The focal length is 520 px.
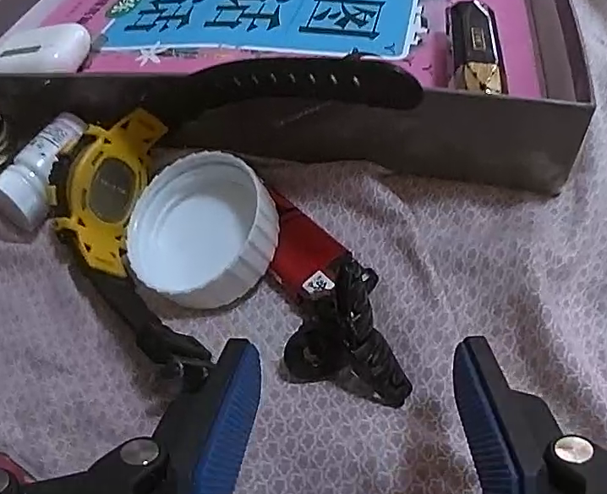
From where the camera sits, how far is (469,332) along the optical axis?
148 mm

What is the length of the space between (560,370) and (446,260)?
5.1 cm

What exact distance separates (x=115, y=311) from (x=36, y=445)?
0.05m

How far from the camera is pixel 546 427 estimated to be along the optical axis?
0.268 ft

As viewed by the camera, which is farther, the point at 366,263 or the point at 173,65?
the point at 173,65

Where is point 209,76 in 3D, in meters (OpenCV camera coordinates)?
(-0.031, -0.055, 0.161)

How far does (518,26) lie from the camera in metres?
0.22

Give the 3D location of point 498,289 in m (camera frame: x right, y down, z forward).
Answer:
(0.060, 0.014, 0.153)

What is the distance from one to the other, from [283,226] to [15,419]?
11.4cm

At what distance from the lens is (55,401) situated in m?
0.15

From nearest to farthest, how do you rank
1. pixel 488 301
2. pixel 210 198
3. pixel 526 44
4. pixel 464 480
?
pixel 464 480, pixel 488 301, pixel 210 198, pixel 526 44

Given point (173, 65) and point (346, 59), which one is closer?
point (346, 59)

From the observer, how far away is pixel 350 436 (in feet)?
0.43

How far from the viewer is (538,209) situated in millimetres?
167

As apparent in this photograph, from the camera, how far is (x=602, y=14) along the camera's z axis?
0.767 ft

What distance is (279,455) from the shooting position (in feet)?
0.43

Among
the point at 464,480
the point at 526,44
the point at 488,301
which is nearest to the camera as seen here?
the point at 464,480

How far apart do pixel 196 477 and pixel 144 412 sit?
74 mm

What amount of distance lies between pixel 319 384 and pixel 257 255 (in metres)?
0.04

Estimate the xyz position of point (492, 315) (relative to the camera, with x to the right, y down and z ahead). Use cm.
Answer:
(5.7, 2.1, 14.9)

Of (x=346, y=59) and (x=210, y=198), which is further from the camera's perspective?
(x=210, y=198)

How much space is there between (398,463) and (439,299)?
0.174 feet

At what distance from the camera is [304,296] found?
15.8 centimetres
